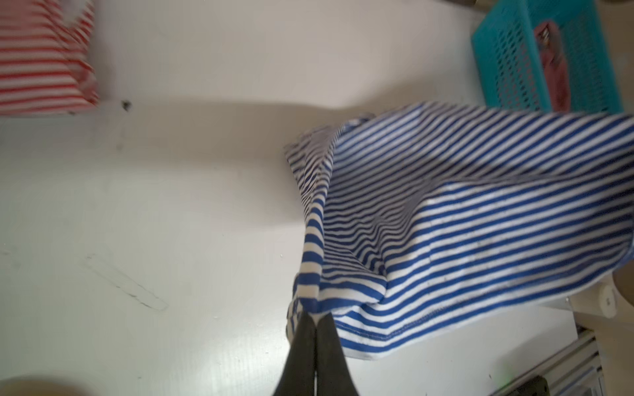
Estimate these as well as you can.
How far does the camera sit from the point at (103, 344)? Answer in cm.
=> 22.2 centimeters.
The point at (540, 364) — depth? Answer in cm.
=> 43.0 centimeters.
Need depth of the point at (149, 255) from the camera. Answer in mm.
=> 243 millimeters.
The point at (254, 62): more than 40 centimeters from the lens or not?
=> No.
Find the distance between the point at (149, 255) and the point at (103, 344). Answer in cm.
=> 8.7 centimeters.
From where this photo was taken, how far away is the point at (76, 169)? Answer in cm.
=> 23.0 centimeters.
